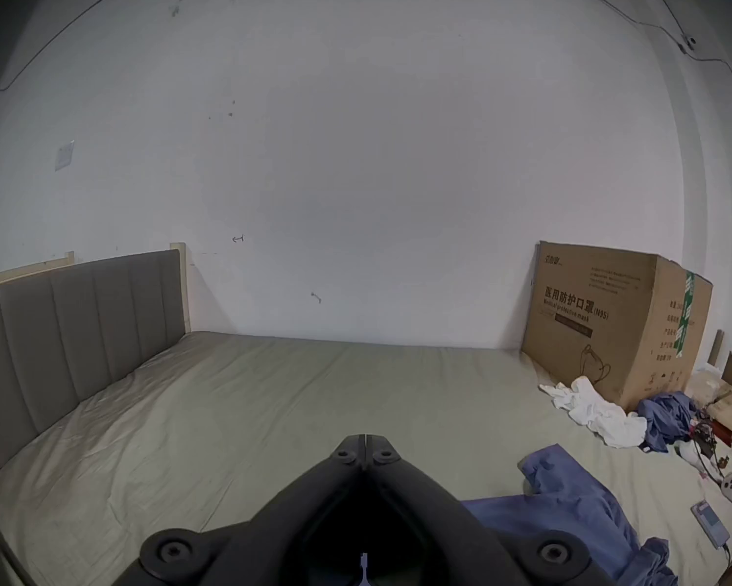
* **camera range to the spot at pixel (179,210) (mm):** 1000
* **the spot at pixel (564,234) / the spot at pixel (452,314) distance (mm):** 660
* **nearer the camera, the spot at pixel (428,209) or the spot at pixel (482,513):** spot at pixel (482,513)
* **the spot at pixel (527,325) camera depth (mm):** 1110
